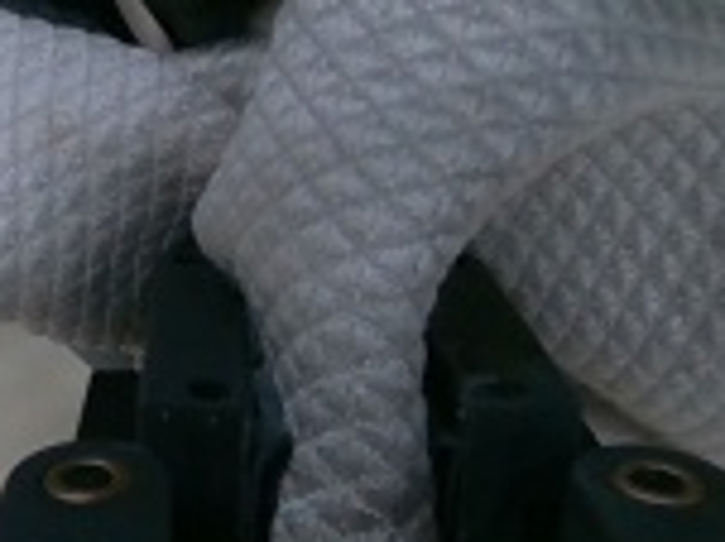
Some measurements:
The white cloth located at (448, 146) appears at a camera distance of 88 millimeters.
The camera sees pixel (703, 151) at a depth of 108 millimeters.
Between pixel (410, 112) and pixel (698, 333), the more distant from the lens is pixel (698, 333).
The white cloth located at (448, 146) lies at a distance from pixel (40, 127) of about 46 millimeters.
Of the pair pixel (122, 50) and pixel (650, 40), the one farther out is pixel (122, 50).
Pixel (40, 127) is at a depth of 108 millimeters.
